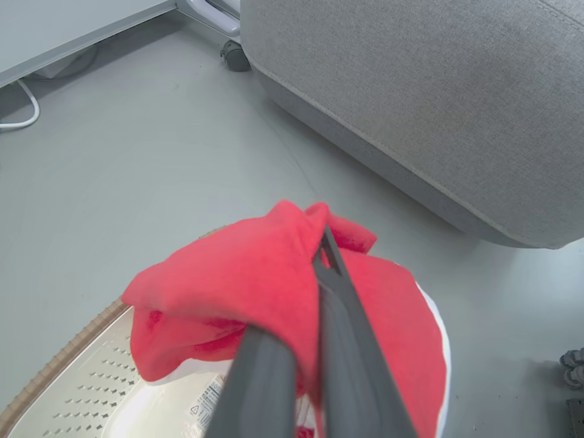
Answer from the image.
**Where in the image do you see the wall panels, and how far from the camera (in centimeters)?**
I don't see any wall panels in this image.

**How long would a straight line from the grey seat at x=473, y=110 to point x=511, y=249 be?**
31.1 cm

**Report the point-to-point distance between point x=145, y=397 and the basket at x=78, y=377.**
11.0 cm

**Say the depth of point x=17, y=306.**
37.5 cm

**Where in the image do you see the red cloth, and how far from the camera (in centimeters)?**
x=229, y=286, 7.3 cm

